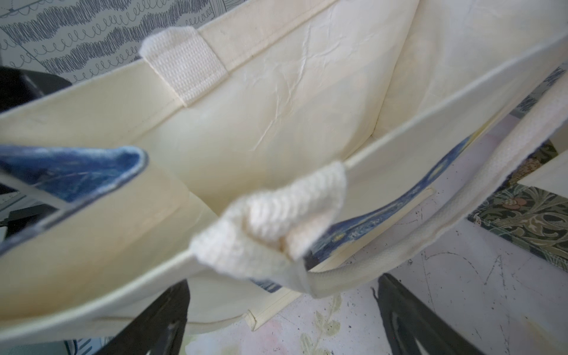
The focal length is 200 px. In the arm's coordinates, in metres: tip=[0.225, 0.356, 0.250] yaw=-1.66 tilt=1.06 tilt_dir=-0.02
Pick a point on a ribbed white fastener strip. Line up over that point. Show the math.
Ribbed white fastener strip: pixel (176, 52)
Where the gripper would land: (299, 307)
Gap right in the image ≈ -0.055 m
Gap up in the image ≈ 0.102 m
Image right, in the arm's axes = (cos(yaw), sin(yaw)) = (cos(-1.66), sin(-1.66)) = (-0.089, -0.996)
Image up, in the arm's axes = (-sin(yaw), cos(yaw)) = (0.996, -0.089)
Move = gap right · image right + gap up · image up = -0.055 · (-0.089, -0.996) + 0.102 · (0.996, -0.089) = (0.106, 0.046) m
Target = tip + move = (0.225, 0.356) + (0.106, 0.046) = (0.331, 0.402) m
Length of the move = √(0.106² + 0.046²) = 0.116 m
Lined up before moving (within 0.02 m)? 0.116 ≥ 0.02, so no
